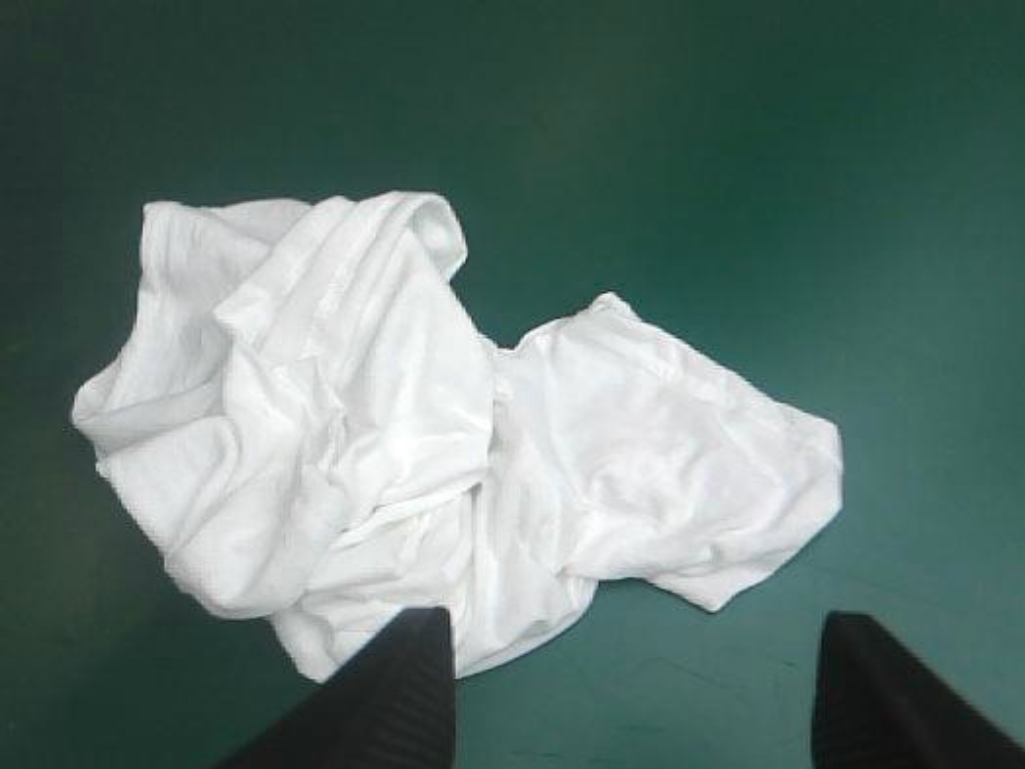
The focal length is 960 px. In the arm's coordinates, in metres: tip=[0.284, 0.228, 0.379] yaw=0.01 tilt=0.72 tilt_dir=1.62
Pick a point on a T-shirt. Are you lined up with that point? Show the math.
T-shirt: at (450, 458)
Going straight down, the gripper lands at: (643, 756)
Offset right in the picture ≈ -0.084 m
Offset up in the picture ≈ 0.119 m
Picture right, in the arm's axes = (cos(yaw), sin(yaw)) = (cos(0.01), sin(0.01)) = (1.000, 0.010)
Picture up, in the arm's axes = (-sin(yaw), cos(yaw)) = (-0.010, 1.000)
Move = offset right * picture right + offset up * picture up = -0.084 * (1.000, 0.010) + 0.119 * (-0.010, 1.000) = (-0.085, 0.118) m
Goal = tip + move = (0.284, 0.228) + (-0.085, 0.118) = (0.199, 0.346) m
Length of the move = sqrt((-0.085)^2 + 0.118^2) = 0.145 m
Lined up (within 0.02 m)? 0.145 >= 0.02, so no
